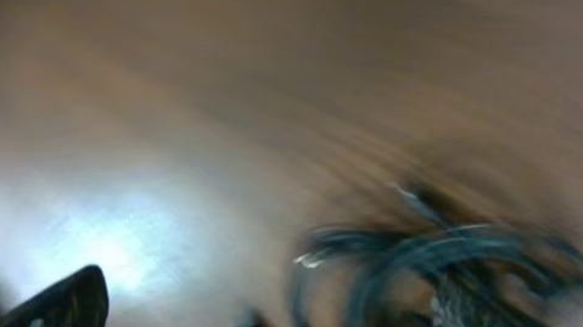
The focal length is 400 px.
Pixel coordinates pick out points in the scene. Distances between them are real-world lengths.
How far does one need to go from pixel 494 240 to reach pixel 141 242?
0.906 feet

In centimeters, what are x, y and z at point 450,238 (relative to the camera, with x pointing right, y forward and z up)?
(9.3, 23.6, -4.4)

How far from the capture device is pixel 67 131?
42.1cm

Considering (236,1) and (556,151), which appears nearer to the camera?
(556,151)

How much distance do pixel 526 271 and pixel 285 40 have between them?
0.221m

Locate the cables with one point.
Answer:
(437, 255)

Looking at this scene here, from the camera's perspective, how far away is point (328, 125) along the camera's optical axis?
281 mm

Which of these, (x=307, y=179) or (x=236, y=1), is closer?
(x=307, y=179)

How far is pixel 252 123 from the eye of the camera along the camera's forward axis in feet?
1.022

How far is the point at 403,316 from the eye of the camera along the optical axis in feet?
0.793

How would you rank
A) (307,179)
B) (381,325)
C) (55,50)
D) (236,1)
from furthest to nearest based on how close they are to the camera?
(55,50) → (236,1) → (307,179) → (381,325)

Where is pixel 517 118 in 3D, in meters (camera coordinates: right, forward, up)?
(0.129, 0.229, 0.026)

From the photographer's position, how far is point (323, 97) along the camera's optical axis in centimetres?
28.6

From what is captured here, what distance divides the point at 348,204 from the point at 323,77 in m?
0.094

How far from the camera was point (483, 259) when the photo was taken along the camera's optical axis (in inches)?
8.93

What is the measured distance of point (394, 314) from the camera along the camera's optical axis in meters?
0.244

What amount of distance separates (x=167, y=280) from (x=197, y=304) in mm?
37

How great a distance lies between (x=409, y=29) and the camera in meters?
0.264
